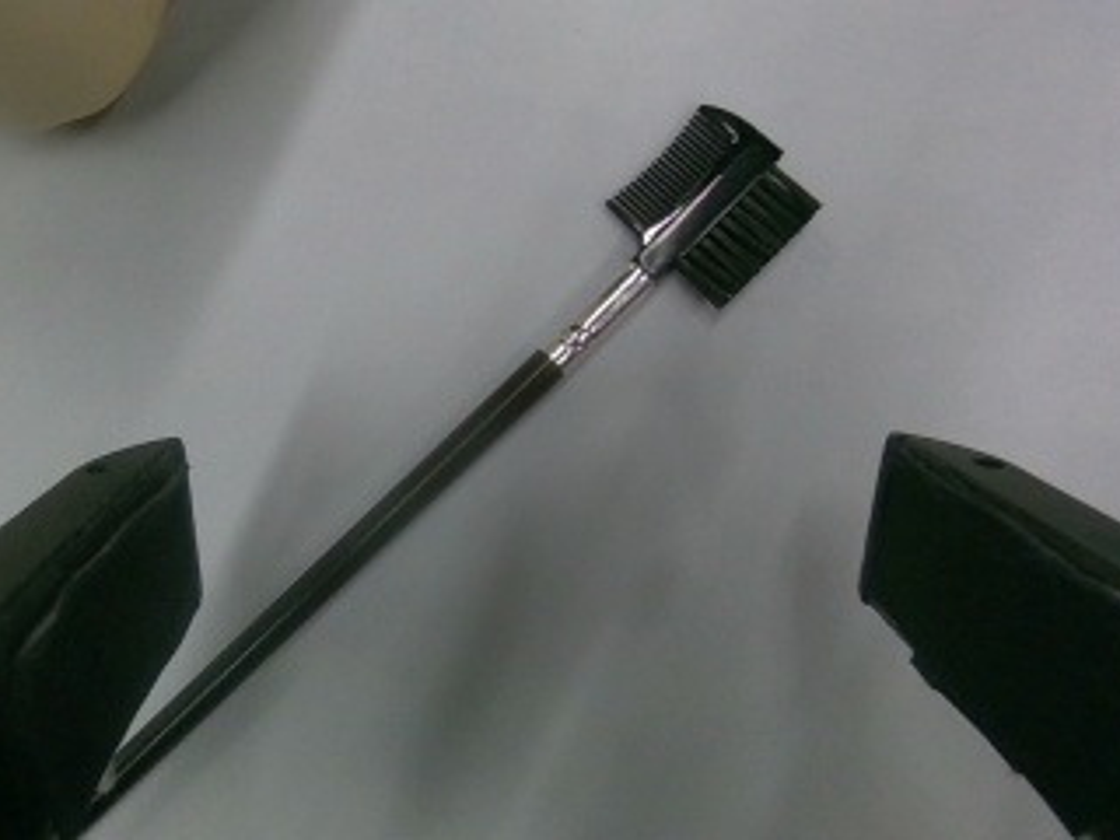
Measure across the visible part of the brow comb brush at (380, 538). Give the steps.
Real size ≈ 14.1 cm
Opposite edges: (165, 754), (776, 143)
Size in pixels = √((776 − 165)² + (754 − 143)²) = 864 px
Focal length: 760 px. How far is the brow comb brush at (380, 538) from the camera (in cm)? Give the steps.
Distance from the camera = focal length × real size ÷ size in pixels = 760 × 14.1 ÷ 864 = 12.4 cm
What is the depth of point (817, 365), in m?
0.124
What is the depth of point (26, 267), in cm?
12.5
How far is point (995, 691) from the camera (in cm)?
7.4
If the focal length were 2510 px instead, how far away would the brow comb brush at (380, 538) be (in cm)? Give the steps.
Distance from the camera = focal length × real size ÷ size in pixels = 2510 × 14.1 ÷ 864 = 41.0 cm
